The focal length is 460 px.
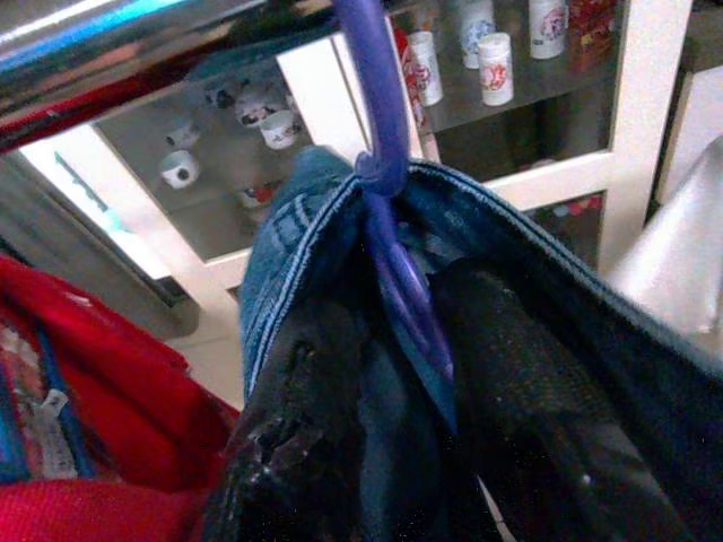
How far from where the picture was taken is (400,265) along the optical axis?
0.307ft

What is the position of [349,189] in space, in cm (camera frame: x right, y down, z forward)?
(-0.2, -1.5, 8.8)

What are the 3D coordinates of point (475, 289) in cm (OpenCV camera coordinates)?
(1.9, 0.4, 7.7)

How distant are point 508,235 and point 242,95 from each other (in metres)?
0.744

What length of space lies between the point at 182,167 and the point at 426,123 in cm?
39.6

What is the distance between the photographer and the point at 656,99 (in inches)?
22.66

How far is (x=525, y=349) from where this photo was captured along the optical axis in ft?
0.204

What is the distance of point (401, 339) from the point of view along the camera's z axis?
3.91 inches

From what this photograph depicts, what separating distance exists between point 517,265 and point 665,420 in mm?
32

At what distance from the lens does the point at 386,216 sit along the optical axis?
0.306 feet

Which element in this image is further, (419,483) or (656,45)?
(656,45)

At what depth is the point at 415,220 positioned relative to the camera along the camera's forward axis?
10.1 centimetres

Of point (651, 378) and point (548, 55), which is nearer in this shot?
point (651, 378)

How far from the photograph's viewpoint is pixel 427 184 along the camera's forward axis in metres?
0.092

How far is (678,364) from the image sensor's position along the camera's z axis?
0.065m

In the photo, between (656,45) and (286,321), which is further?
(656,45)

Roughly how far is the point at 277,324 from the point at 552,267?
4.8cm
